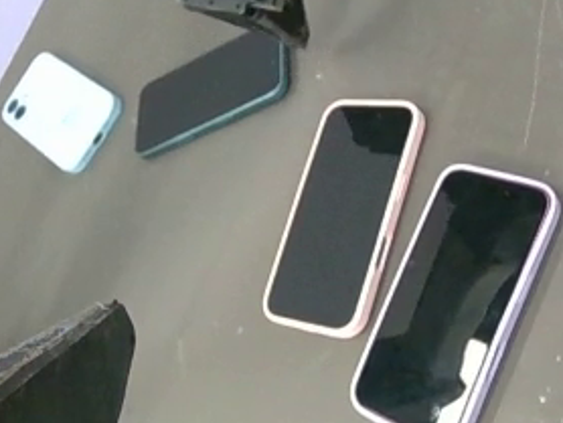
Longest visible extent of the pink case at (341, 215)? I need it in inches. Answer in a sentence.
The longest measurement of the pink case at (341, 215) is around 6.0 in.
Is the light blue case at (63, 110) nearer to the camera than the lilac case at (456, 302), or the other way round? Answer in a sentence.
The lilac case at (456, 302) and the light blue case at (63, 110) differ in depth, and the closer of them is the lilac case.
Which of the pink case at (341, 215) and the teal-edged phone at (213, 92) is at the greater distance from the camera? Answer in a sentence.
From the camera's viewpoint, the farther of the pink case at (341, 215) and the teal-edged phone at (213, 92) is the teal-edged phone.
